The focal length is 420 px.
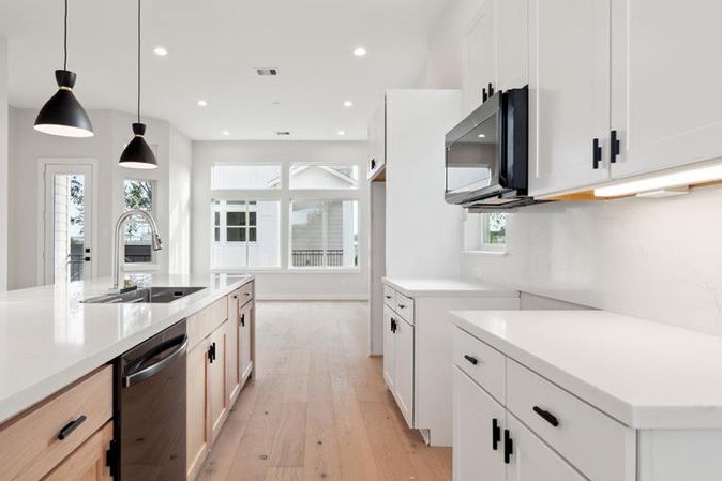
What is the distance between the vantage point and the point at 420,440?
2.57 metres

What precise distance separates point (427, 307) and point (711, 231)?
4.55ft

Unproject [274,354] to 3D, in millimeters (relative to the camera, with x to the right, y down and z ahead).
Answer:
(-924, 1199, 4380)

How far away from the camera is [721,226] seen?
4.07 feet

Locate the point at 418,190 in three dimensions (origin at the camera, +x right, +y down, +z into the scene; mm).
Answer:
(399, -364, 3129)

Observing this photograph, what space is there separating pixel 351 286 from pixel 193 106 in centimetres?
441

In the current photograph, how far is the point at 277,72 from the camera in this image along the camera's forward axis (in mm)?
5047

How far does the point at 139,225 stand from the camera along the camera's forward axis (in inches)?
280

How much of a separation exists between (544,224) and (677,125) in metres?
1.13

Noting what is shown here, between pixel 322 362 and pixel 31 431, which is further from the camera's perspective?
pixel 322 362

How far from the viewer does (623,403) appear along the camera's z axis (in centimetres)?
79

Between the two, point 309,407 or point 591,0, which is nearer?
point 591,0

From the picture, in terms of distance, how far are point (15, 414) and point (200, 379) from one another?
1.33 m

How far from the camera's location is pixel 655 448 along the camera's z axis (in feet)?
2.63

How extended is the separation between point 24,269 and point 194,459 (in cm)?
636

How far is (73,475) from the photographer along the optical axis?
2.99ft

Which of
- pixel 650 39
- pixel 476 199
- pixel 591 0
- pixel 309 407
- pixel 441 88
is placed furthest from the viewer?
pixel 441 88

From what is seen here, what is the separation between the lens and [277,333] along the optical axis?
5.36 metres

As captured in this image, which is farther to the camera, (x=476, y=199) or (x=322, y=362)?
(x=322, y=362)

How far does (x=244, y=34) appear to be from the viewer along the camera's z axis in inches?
162

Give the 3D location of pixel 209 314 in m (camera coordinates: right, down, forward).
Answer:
(-0.79, 0.38, 2.11)

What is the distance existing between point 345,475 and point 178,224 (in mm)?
6412

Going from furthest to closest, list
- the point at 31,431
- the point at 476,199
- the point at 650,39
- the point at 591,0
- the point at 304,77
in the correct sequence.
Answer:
the point at 304,77 → the point at 476,199 → the point at 591,0 → the point at 650,39 → the point at 31,431
